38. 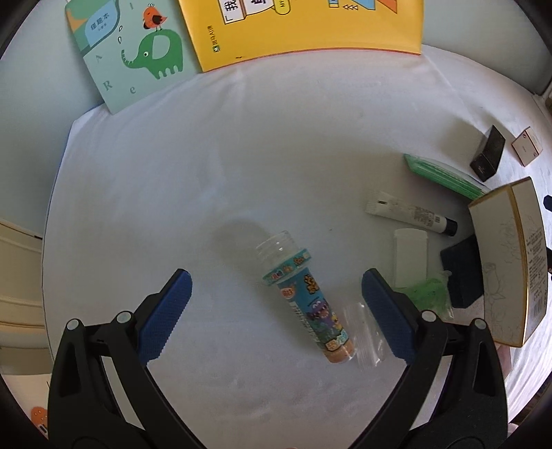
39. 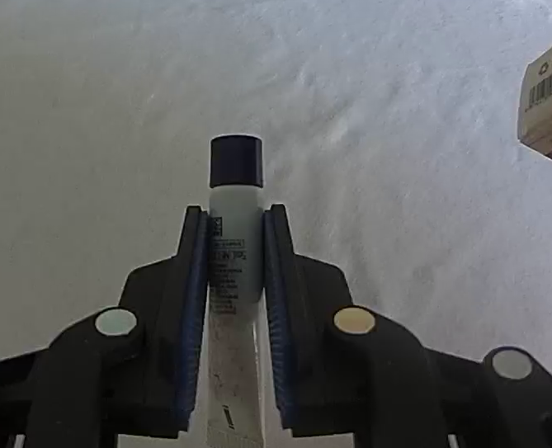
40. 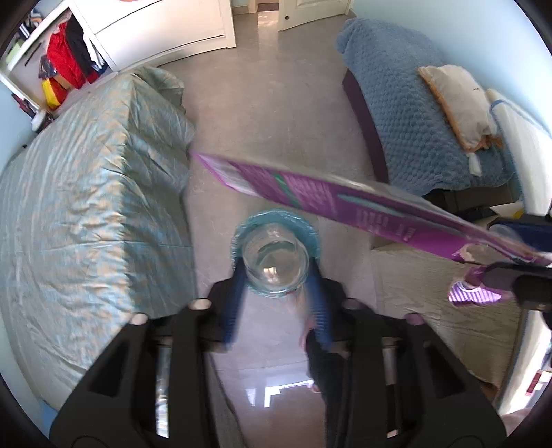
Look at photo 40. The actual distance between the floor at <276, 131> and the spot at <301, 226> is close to 0.489 m.
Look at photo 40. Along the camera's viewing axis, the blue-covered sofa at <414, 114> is 0.454 m out.
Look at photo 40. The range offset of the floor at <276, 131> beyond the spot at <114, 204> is 0.479 m.
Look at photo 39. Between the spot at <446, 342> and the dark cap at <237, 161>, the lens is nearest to the dark cap at <237, 161>.
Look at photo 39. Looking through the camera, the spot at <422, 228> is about 0.234 m away.
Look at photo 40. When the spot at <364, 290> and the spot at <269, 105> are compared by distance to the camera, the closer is the spot at <364, 290>.
